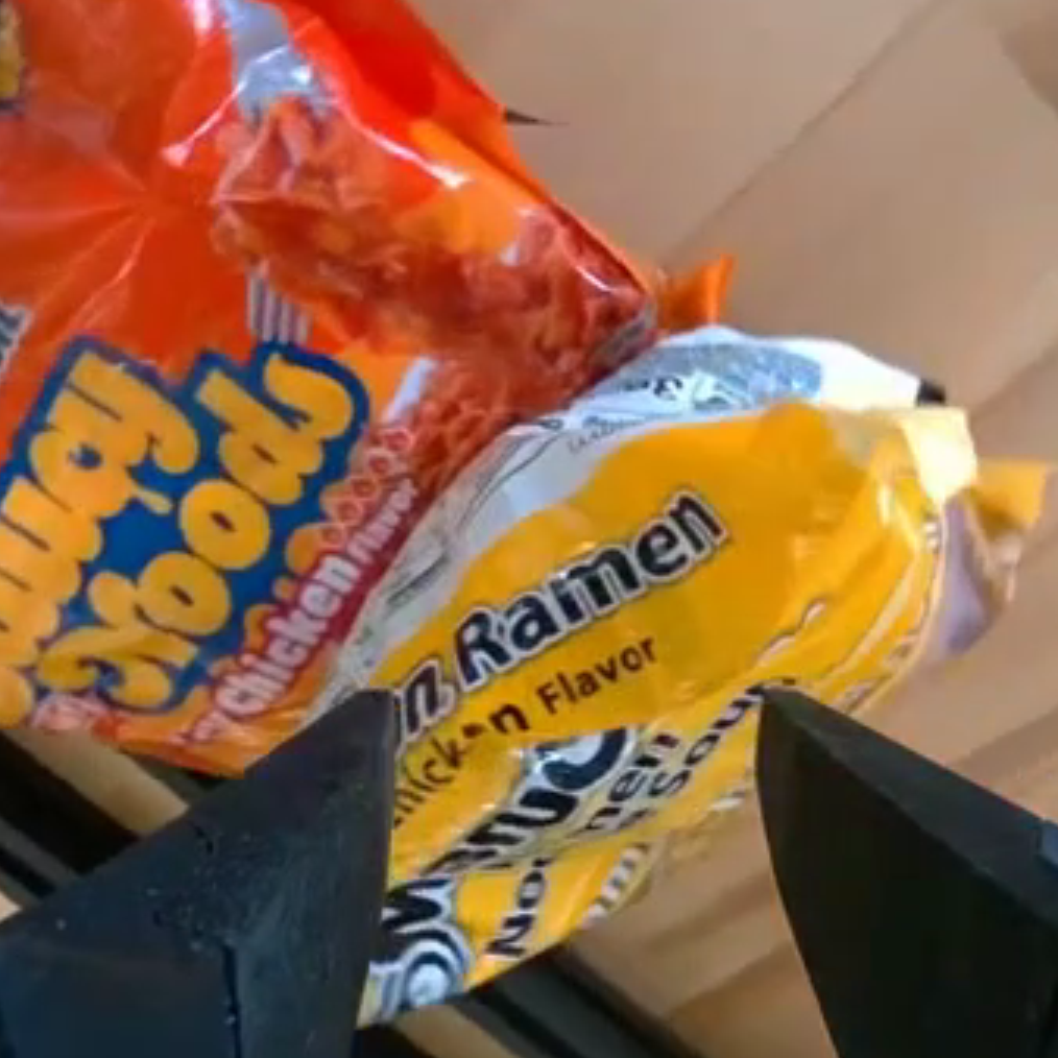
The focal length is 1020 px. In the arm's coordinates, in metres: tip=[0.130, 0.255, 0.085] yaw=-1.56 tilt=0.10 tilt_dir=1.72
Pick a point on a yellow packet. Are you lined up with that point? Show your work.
Yellow packet: at (687, 655)
Spot straight below the gripper: (574, 662)
Gap right in the image ≈ 0.014 m
Gap up in the image ≈ 0.002 m
Image right, in the arm's axes = (cos(yaw), sin(yaw)) = (cos(-1.56), sin(-1.56)) = (0.011, -1.000)
Image up, in the arm's axes = (-sin(yaw), cos(yaw)) = (1.000, 0.011)
Move = gap right · image right + gap up · image up = 0.014 · (0.011, -1.000) + 0.002 · (1.000, 0.011) = (0.002, -0.014) m
New position = tip + move = (0.130, 0.255) + (0.002, -0.014) = (0.132, 0.241) m
Length of the move = √(0.002² + (-0.014)²) = 0.014 m
Lined up (within 0.02 m)? 0.014 < 0.02, so yes
